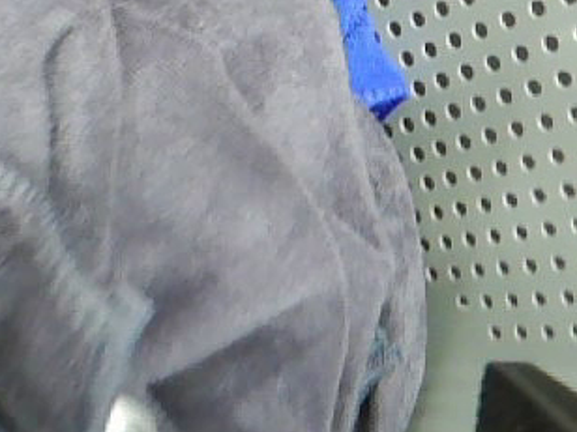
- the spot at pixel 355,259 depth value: 25.1 cm
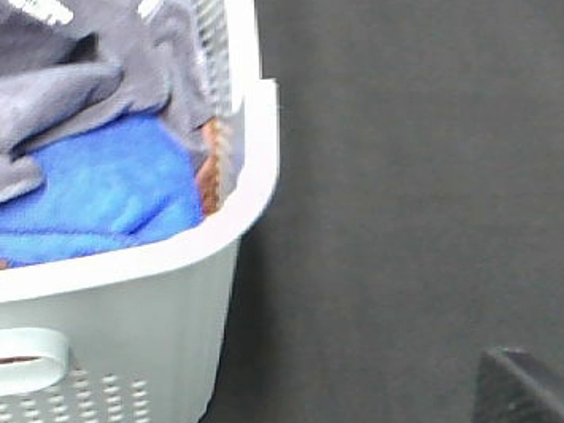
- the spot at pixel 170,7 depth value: 47.6 cm
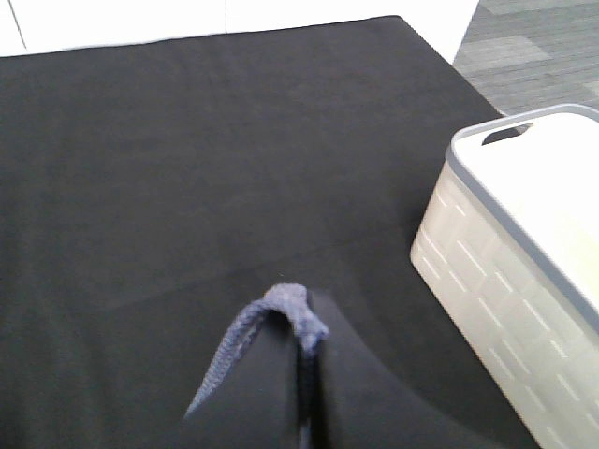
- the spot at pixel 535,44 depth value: 258.6 cm
